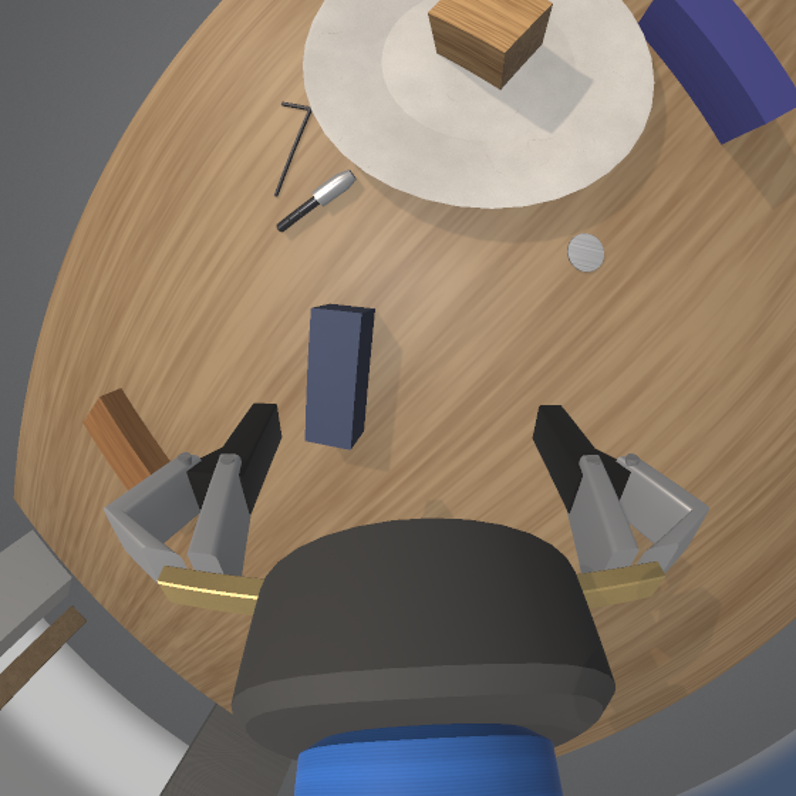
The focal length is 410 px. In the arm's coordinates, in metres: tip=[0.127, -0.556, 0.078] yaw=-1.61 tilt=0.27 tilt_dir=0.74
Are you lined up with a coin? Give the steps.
Coin: pixel (586, 252)
Going straight down, the gripper lands at: (432, 370)
Error right in the image ≈ 0.084 m
Error up in the image ≈ 0.073 m
Image right, in the arm's axes = (cos(yaw), sin(yaw)) = (cos(-1.61), sin(-1.61)) = (-0.039, -0.999)
Image up, in the arm's axes = (-sin(yaw), cos(yaw)) = (0.999, -0.039)
Move = error right × image right + error up × image up = 0.084 × (-0.039, -0.999) + 0.073 × (0.999, -0.039) = (0.070, -0.087) m
Target = tip + move = (0.127, -0.556) + (0.070, -0.087) = (0.197, -0.643) m
Distance to move = √(0.070² + (-0.087)²) = 0.112 m
Lined up (within 0.02 m)? 0.112 ≥ 0.02, so no
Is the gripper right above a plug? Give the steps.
Plug: pixel (320, 198)
Going straight down, the gripper lands at: (432, 370)
Error right in the image ≈ -0.064 m
Error up in the image ≈ 0.100 m
Image right, in the arm's axes = (cos(yaw), sin(yaw)) = (cos(-1.61), sin(-1.61)) = (-0.039, -0.999)
Image up, in the arm's axes = (-sin(yaw), cos(yaw)) = (0.999, -0.039)
Move = error right × image right + error up × image up = -0.064 × (-0.039, -0.999) + 0.100 × (0.999, -0.039) = (0.102, 0.060) m
Target = tip + move = (0.127, -0.556) + (0.102, 0.060) = (0.229, -0.496) m
Distance to move = √(0.102² + 0.060²) = 0.118 m
Lined up (within 0.02 m)? 0.118 ≥ 0.02, so no
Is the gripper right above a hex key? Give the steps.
Hex key: pixel (296, 141)
Going straight down, the gripper lands at: (432, 370)
Error right in the image ≈ -0.084 m
Error up in the image ≈ 0.140 m
Image right, in the arm's axes = (cos(yaw), sin(yaw)) = (cos(-1.61), sin(-1.61)) = (-0.039, -0.999)
Image up, in the arm's axes = (-sin(yaw), cos(yaw)) = (0.999, -0.039)
Move = error right × image right + error up × image up = -0.084 × (-0.039, -0.999) + 0.140 × (0.999, -0.039) = (0.143, 0.078) m
Target = tip + move = (0.127, -0.556) + (0.143, 0.078) = (0.270, -0.478) m
Distance to move = √(0.143² + 0.078²) = 0.163 m
Lined up (within 0.02 m)? 0.163 ≥ 0.02, so no
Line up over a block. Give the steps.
Block: pixel (337, 374)
Going straight down, the gripper lands at: (432, 370)
Error right in the image ≈ -0.048 m
Error up in the image ≈ 0.002 m
Image right, in the arm's axes = (cos(yaw), sin(yaw)) = (cos(-1.61), sin(-1.61)) = (-0.039, -0.999)
Image up, in the arm's axes = (-sin(yaw), cos(yaw)) = (0.999, -0.039)
Move = error right × image right + error up × image up = -0.048 × (-0.039, -0.999) + 0.002 × (0.999, -0.039) = (0.004, 0.048) m
Target = tip + move = (0.127, -0.556) + (0.004, 0.048) = (0.131, -0.508) m
Distance to move = √(0.004² + 0.048²) = 0.048 m
Lined up already (within 0.02 m)? 0.048 ≥ 0.02, so no
